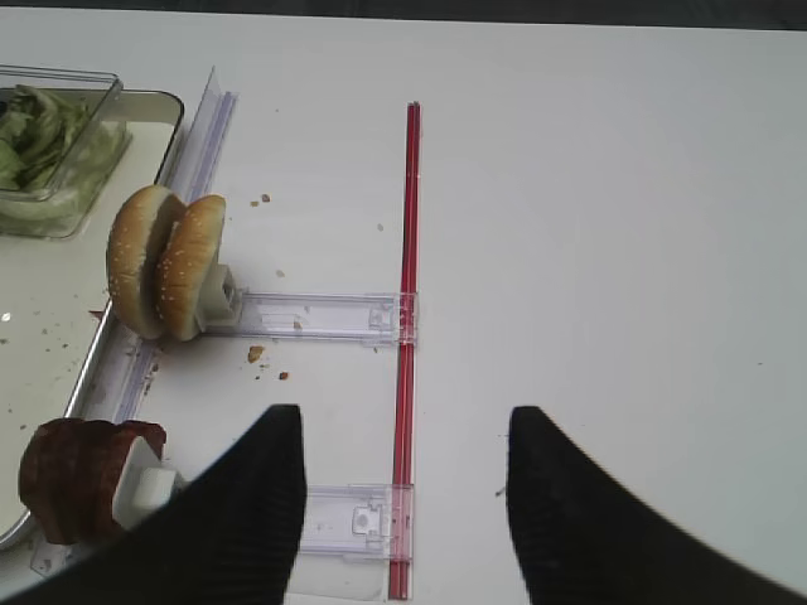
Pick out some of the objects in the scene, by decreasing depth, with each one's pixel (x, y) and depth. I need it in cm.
1. clear plastic container: [62, 134]; 48.0 cm
2. green lettuce: [38, 127]; 47.3 cm
3. metal tray: [53, 295]; 41.2 cm
4. clear plastic rail: [371, 319]; 40.8 cm
5. red strip: [400, 571]; 31.4 cm

